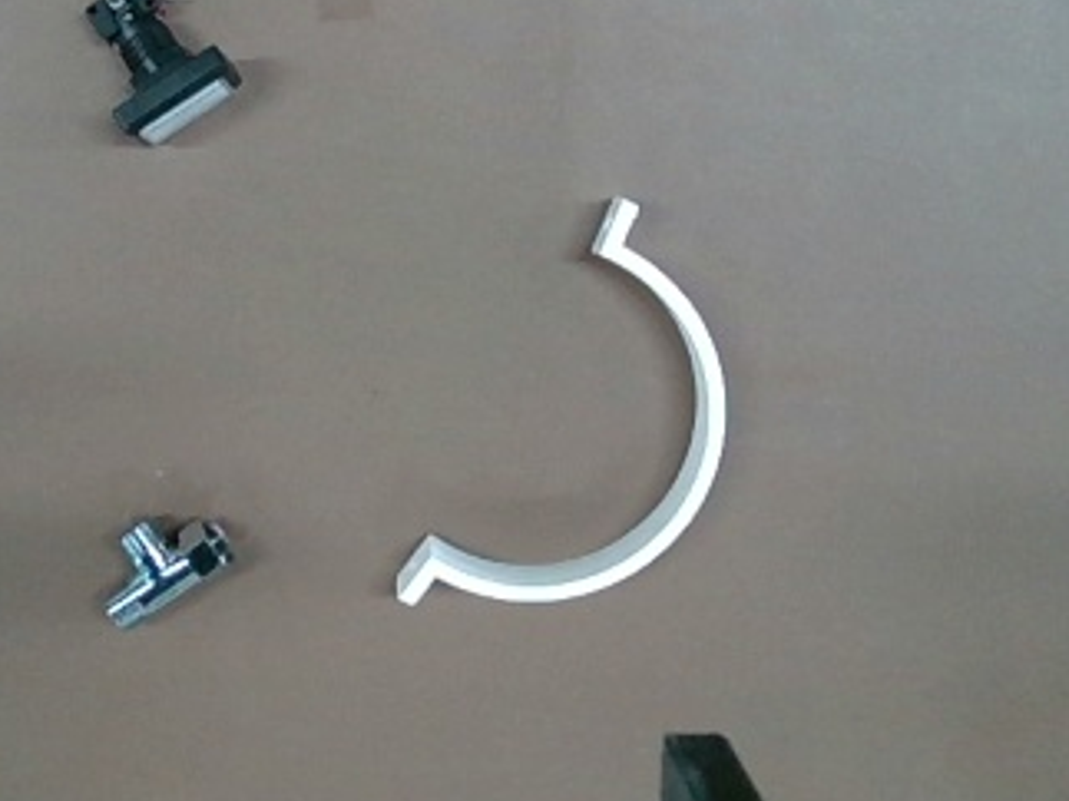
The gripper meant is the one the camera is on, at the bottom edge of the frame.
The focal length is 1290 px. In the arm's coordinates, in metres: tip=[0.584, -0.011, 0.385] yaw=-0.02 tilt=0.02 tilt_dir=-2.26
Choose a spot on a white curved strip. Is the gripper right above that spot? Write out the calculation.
White curved strip: pixel (438, 561)
Spot straight below the gripper: (361, 335)
Error right in the picture ≈ 0.031 m
Error up in the picture ≈ -0.096 m
Picture right, in the arm's axes = (cos(yaw), sin(yaw)) = (cos(-0.02), sin(-0.02)) = (1.000, -0.020)
Picture up, in the arm's axes = (-sin(yaw), cos(yaw)) = (0.020, 1.000)
Move = error right × picture right + error up × picture up = 0.031 × (1.000, -0.020) + (-0.096) × (0.020, 1.000) = (0.029, -0.097) m
Target = tip + move = (0.584, -0.011) + (0.029, -0.097) = (0.613, -0.108) m
Length of the move = √(0.029² + (-0.097)²) = 0.101 m
Lined up (within 0.02 m)? 0.101 ≥ 0.02, so no
